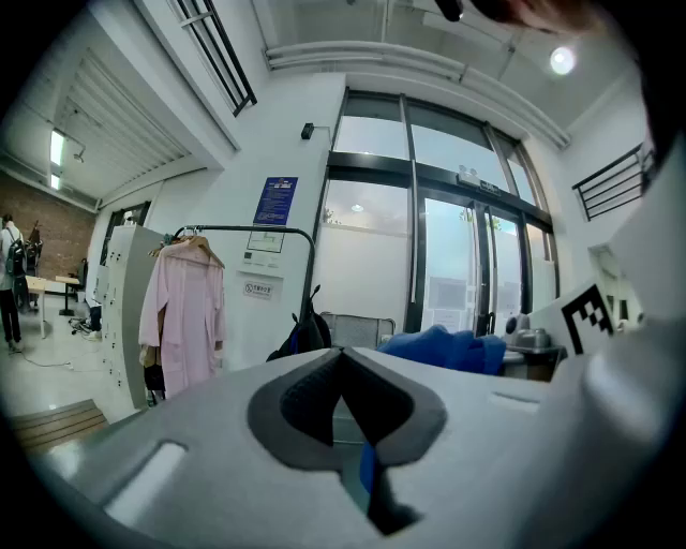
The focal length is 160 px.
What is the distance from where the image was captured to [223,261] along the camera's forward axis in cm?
116.3

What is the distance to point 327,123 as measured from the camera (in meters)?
1.340

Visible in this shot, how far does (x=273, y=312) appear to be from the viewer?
1134mm

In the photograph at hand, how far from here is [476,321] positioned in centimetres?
134.6

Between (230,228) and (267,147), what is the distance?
45.80 inches

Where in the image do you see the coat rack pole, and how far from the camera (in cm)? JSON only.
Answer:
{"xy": [310, 268], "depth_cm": 71.6}

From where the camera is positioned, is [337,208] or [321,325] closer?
[321,325]

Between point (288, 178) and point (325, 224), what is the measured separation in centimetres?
54.0

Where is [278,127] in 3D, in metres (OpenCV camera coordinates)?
(-0.717, -1.591, 1.361)

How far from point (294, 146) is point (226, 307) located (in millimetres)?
1583

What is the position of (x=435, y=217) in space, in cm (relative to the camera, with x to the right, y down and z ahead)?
(97.7, -57.3, 153.2)

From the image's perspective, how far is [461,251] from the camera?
4.852 feet

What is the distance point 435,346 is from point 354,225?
5.006 feet

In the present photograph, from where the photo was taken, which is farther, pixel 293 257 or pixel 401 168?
pixel 401 168

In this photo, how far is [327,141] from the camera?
1.379 meters

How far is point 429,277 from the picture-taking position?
56.46 inches

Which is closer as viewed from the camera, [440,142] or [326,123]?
[326,123]

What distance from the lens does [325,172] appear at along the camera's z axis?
151.6 centimetres
